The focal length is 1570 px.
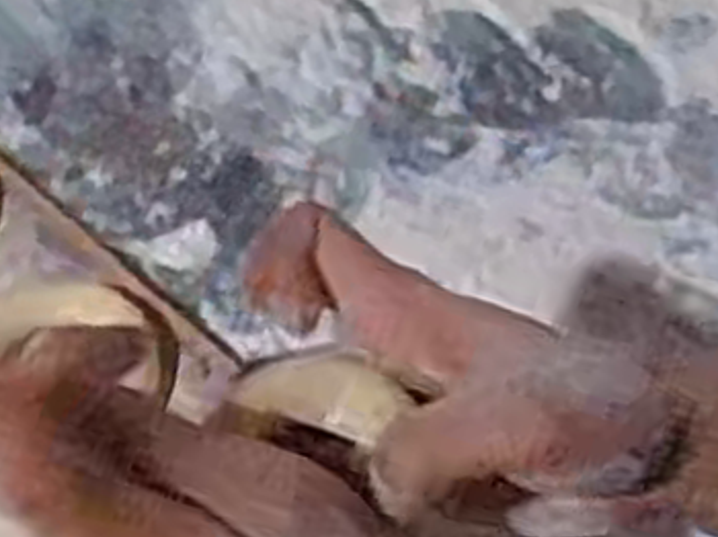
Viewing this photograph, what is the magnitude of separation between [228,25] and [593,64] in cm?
15.8

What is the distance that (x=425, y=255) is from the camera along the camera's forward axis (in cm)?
62.1

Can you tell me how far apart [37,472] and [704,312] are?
35.4cm

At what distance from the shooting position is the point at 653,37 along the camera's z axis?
0.701 meters

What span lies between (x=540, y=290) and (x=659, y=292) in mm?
46

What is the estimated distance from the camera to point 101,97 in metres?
0.651

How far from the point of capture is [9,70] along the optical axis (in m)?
0.655

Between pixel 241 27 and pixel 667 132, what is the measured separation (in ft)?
0.609

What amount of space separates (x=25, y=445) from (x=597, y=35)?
0.436 metres

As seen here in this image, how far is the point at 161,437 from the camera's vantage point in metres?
0.346

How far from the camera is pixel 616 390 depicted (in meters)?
0.380

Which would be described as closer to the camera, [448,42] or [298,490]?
[298,490]

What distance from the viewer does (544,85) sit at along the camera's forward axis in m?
0.678

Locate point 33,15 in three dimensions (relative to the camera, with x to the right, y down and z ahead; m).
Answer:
(-0.137, -0.107, 0.674)

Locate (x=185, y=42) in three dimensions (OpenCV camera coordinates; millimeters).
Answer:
(-73, -95, 670)

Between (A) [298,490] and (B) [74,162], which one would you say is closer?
(A) [298,490]

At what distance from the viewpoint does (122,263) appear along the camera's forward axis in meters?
0.601

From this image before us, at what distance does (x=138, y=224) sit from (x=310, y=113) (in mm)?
91

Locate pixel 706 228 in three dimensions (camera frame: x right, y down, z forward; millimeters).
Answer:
(140, -16, 634)

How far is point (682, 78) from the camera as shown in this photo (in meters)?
0.684
